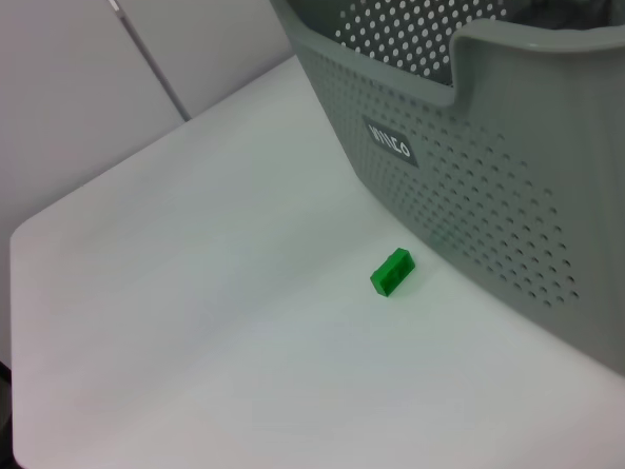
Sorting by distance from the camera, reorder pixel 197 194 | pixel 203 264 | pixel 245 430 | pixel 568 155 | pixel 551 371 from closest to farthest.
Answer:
1. pixel 568 155
2. pixel 551 371
3. pixel 245 430
4. pixel 203 264
5. pixel 197 194

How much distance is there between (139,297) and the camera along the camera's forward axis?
550 millimetres

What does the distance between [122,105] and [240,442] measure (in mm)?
504

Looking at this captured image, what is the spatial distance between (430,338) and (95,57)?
0.537 meters

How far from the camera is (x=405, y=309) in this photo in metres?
0.409

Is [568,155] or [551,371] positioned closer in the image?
[568,155]

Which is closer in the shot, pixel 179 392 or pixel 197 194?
pixel 179 392

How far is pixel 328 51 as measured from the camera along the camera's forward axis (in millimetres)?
354

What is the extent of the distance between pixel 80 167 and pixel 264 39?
0.893 ft

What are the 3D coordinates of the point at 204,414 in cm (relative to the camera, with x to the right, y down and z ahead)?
(-7.0, 11.7, 41.6)

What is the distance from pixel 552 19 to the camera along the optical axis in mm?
498

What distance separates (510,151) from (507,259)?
8.3 centimetres

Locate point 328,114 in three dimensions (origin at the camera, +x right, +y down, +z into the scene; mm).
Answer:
(12, -89, 471)

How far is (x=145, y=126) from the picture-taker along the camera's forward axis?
31.07 inches

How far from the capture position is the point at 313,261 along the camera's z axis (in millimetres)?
485

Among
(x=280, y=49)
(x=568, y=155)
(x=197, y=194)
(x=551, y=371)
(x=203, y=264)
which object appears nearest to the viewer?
(x=568, y=155)

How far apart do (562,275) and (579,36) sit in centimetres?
12.8

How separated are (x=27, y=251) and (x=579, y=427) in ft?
1.972

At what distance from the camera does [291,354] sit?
422mm

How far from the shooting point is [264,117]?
712 millimetres

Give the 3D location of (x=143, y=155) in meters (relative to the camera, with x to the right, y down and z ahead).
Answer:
(-0.203, -0.095, 0.777)

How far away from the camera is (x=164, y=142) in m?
0.778

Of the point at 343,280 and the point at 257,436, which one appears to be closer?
the point at 257,436
